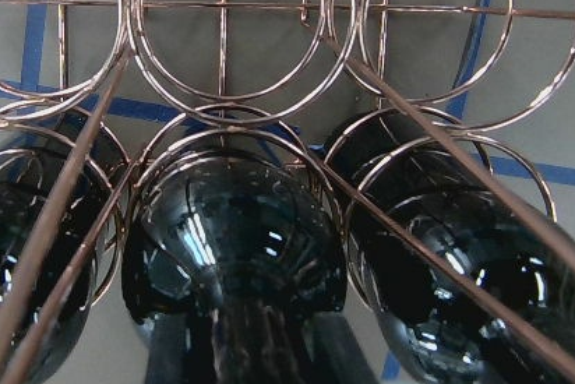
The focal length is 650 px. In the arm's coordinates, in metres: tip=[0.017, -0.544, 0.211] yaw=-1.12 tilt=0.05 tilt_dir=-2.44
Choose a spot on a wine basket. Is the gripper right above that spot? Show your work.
Wine basket: at (226, 2)
Where the gripper would land: (220, 166)
Offset right in the picture ≈ 0.004 m
Offset up in the picture ≈ 0.094 m
Picture right, in the arm's axes = (cos(yaw), sin(yaw)) = (cos(-1.12), sin(-1.12)) = (0.436, -0.900)
Picture up, in the arm's axes = (-sin(yaw), cos(yaw)) = (0.900, 0.436)
Move = offset right × picture right + offset up × picture up = 0.004 × (0.436, -0.900) + 0.094 × (0.900, 0.436) = (0.086, 0.037) m
Goal = tip + move = (0.017, -0.544) + (0.086, 0.037) = (0.103, -0.507) m
Length of the move = √(0.086² + 0.037²) = 0.094 m
Lined up (within 0.02 m)? 0.094 ≥ 0.02, so no
